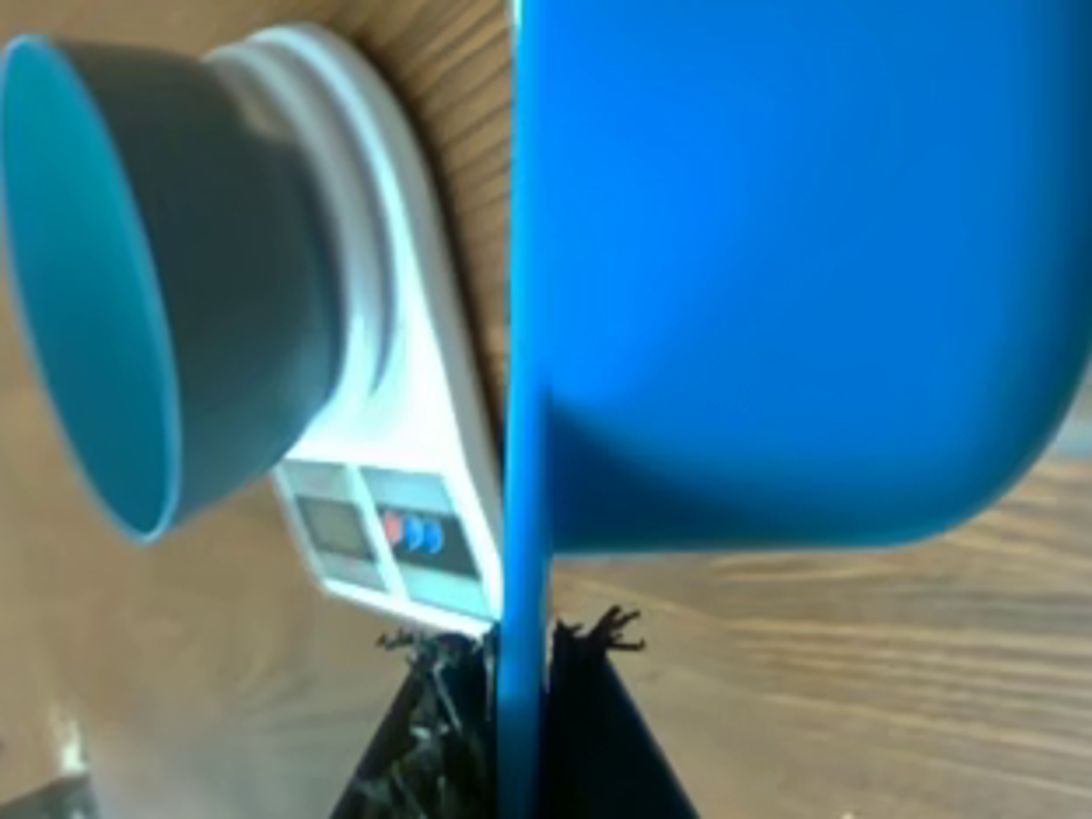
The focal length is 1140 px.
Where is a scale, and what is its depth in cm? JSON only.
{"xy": [386, 477], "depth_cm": 40.3}
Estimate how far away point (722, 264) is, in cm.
9.1
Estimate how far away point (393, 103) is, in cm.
36.7
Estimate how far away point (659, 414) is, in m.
0.091
